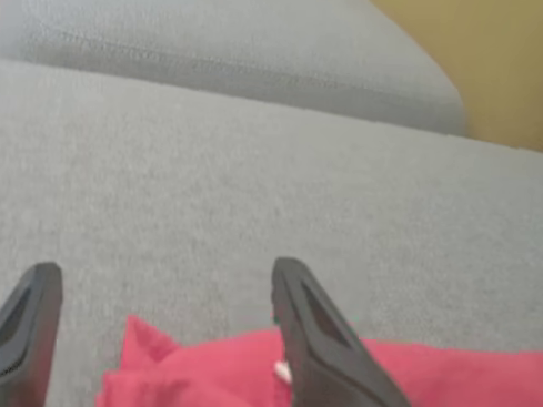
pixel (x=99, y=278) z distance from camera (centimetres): 20.8
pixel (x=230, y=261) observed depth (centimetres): 24.2
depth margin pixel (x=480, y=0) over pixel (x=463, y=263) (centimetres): 48.8
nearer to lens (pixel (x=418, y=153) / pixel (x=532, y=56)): pixel (x=418, y=153)
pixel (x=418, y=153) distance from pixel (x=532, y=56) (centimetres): 38.2
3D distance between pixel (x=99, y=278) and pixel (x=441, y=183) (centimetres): 24.8
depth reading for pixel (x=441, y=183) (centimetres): 37.8
